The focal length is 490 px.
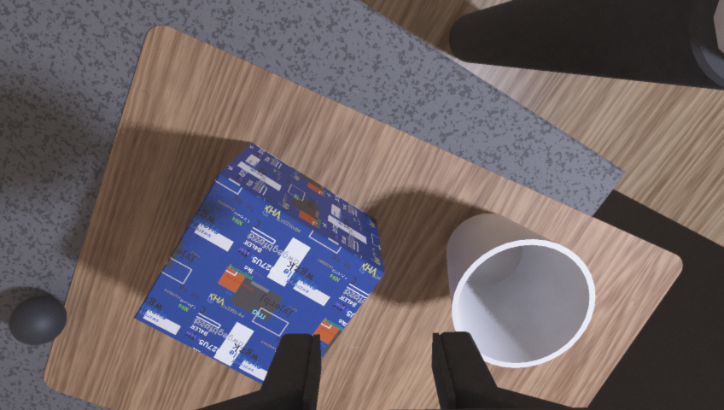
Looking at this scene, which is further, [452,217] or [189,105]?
[452,217]

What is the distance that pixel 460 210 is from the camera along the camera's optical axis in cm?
32.1

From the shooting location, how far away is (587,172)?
31.7 centimetres

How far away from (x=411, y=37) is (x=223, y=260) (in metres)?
0.17

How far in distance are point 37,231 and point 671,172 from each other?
1.10m

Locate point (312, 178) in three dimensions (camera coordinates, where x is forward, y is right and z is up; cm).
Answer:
(31.2, -3.1, 1.7)

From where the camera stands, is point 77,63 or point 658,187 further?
point 658,187

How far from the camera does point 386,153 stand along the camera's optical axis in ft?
1.01

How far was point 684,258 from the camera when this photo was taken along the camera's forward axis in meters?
0.67

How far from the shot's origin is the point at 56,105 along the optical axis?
0.29 meters

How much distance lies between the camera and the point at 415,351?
1.157 ft

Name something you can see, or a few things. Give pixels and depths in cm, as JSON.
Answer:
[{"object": "box", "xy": [265, 266], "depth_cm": 24.0}, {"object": "ball", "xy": [37, 319], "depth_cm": 30.6}, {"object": "cup", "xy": [516, 291], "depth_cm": 31.8}]

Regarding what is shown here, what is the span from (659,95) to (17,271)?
1.07 metres

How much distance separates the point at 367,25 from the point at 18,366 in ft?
1.11

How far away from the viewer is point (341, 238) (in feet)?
0.82

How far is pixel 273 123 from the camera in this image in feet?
0.99

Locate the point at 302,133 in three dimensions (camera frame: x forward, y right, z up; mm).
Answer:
(303, -37, 44)

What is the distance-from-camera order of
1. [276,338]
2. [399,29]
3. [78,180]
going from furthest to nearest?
[78,180] → [399,29] → [276,338]
